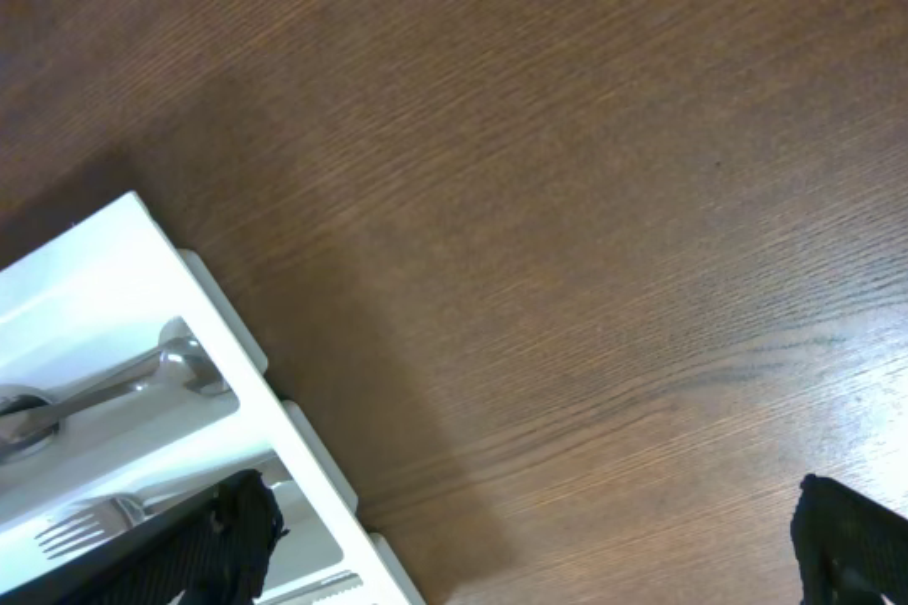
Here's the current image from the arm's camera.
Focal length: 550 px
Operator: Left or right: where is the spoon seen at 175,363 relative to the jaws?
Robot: left
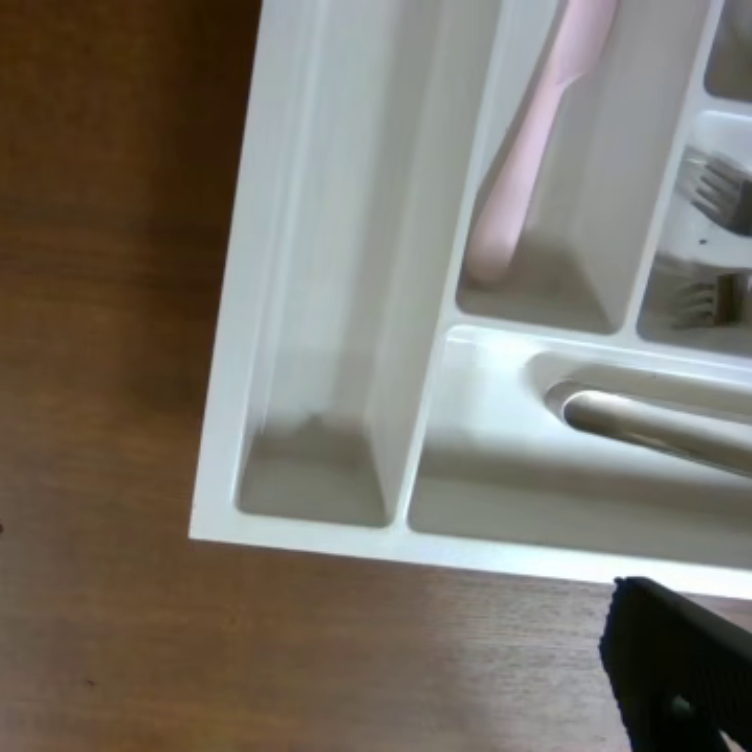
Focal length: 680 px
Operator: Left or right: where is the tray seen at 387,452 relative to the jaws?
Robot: right
